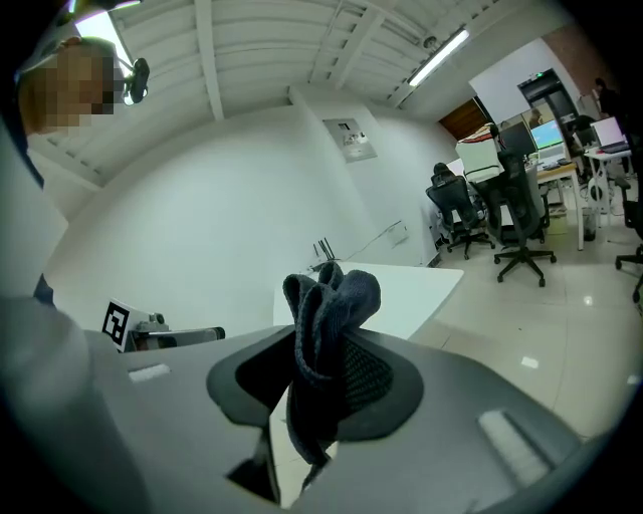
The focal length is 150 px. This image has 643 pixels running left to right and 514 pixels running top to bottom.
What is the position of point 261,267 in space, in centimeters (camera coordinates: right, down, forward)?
(-51.8, 13.6, 130.4)

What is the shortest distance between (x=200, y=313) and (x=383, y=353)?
5.178 ft

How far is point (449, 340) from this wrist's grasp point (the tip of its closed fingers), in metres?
1.256

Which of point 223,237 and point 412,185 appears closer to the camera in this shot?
point 223,237

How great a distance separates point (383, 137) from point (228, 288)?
2.431 metres

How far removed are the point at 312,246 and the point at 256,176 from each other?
87.9 cm

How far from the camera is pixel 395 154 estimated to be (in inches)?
63.75

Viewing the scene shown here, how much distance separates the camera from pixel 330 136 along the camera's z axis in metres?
1.330

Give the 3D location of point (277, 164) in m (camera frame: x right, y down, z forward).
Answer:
(-0.420, -0.889, 1.372)

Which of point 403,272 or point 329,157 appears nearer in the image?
point 403,272

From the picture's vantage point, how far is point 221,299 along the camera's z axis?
116.8 centimetres

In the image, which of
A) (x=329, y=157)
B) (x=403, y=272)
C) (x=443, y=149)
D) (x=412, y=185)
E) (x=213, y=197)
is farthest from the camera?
(x=443, y=149)

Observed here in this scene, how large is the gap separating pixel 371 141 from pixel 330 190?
32.30 inches

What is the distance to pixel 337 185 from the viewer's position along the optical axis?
60.94 inches

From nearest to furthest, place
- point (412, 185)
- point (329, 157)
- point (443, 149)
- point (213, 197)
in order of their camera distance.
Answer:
point (213, 197) → point (329, 157) → point (412, 185) → point (443, 149)

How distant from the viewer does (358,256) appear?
1.389 m

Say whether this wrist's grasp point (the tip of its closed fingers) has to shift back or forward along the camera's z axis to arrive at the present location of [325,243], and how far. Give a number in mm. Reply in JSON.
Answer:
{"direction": "forward", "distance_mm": 1185}

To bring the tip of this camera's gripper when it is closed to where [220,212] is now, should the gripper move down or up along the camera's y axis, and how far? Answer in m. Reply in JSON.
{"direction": "up", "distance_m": 0.414}

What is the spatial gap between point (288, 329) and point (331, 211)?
1515 mm

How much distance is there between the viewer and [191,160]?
1.099 m

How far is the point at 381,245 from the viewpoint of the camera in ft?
4.768

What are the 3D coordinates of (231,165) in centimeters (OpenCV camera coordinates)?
(-85.4, -84.8, 123.2)

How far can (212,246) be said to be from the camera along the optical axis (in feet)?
3.843

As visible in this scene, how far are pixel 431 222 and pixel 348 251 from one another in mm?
1413

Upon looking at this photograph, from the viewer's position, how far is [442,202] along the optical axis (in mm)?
1472

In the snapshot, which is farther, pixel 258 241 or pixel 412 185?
pixel 412 185

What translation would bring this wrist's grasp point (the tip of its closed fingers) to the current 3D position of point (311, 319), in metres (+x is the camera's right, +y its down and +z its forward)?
(0.002, -0.011, -0.017)
